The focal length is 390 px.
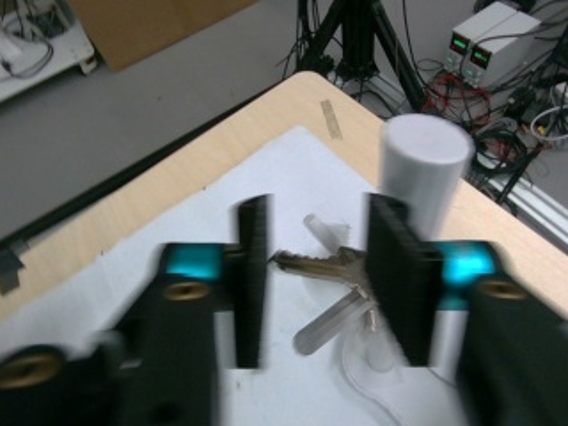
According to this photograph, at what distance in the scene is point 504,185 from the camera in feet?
3.51

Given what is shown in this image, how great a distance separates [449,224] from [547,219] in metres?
0.83

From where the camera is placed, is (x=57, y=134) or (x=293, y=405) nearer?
(x=293, y=405)

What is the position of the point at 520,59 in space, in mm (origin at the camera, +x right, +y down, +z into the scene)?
(763, -495, 1245)

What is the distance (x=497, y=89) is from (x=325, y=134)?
105.8cm

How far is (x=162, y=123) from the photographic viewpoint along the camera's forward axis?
1.44 metres

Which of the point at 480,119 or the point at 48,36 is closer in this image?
the point at 480,119

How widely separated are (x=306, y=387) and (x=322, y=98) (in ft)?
1.13

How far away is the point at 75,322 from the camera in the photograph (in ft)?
1.22

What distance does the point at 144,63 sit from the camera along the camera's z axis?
5.413 ft

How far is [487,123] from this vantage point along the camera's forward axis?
3.893 feet

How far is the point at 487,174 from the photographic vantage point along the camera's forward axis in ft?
3.58

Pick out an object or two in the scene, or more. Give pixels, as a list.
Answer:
- peg [338,323]

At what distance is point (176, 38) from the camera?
1.67m

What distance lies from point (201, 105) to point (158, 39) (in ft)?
1.44

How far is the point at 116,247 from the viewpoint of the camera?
40.9 centimetres

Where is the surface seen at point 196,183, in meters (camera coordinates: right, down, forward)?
(-0.105, -0.035, 0.459)

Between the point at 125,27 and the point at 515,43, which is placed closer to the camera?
the point at 515,43
